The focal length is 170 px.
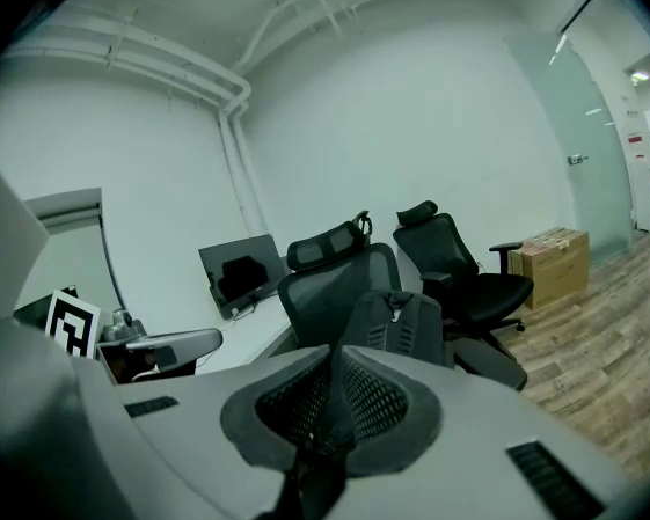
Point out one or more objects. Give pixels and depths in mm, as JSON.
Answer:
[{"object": "chair", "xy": [330, 265], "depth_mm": 803}, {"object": "bag", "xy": [397, 320], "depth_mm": 527}]

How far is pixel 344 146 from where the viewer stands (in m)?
1.47

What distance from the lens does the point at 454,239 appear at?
1228mm

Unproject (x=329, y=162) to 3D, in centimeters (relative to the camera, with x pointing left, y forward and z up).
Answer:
(-3.8, 153.9, 92.9)

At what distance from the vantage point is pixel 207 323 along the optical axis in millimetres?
1053

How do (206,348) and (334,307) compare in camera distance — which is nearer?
(206,348)

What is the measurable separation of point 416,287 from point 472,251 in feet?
2.00

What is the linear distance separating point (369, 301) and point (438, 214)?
1.20m

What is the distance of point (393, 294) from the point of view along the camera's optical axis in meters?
0.60

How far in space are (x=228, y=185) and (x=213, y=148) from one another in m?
0.45

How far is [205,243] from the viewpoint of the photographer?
4.002 ft

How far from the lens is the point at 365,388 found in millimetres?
79

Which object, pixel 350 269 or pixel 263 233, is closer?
pixel 350 269

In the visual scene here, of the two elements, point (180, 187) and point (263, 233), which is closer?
point (180, 187)

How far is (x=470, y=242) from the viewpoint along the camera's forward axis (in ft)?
4.12

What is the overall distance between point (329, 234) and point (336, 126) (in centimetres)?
130.4

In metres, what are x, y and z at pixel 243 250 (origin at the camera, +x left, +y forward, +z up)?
(0.596, 1.229, 0.067)

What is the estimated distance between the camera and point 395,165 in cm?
136.1
